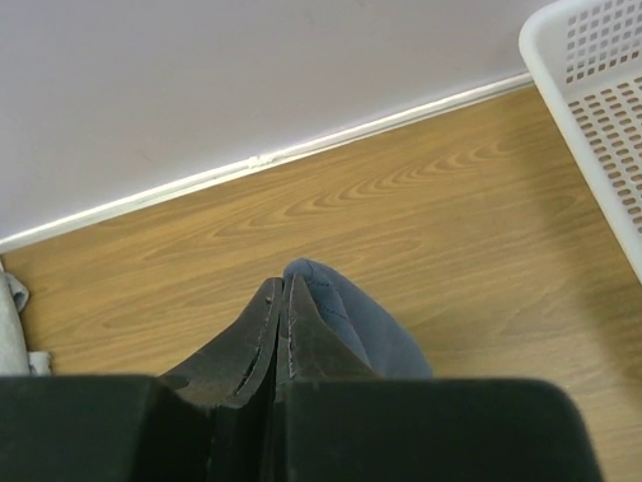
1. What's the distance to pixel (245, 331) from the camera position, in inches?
4.0 in
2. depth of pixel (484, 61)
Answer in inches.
20.3 in
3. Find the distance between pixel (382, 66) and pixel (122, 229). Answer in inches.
14.9 in
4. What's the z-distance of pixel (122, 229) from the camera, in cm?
63.5 cm
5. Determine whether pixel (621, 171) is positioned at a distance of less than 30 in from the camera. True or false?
true
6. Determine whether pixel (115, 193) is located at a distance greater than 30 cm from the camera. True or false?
true
